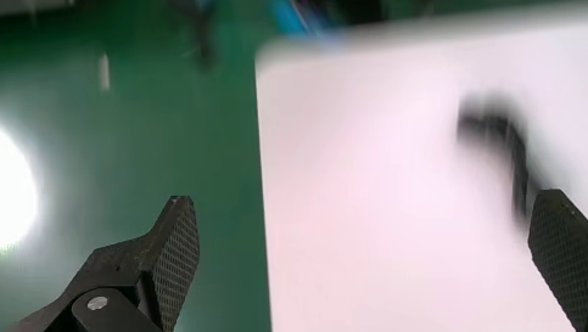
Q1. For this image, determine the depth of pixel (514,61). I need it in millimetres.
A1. About 664 mm.

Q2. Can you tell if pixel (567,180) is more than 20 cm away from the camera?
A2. yes

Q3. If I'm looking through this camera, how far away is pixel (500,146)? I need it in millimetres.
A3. 570 mm, roughly.

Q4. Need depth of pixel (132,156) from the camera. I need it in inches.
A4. Somewhere near 68.4 in.

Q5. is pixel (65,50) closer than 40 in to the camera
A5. no

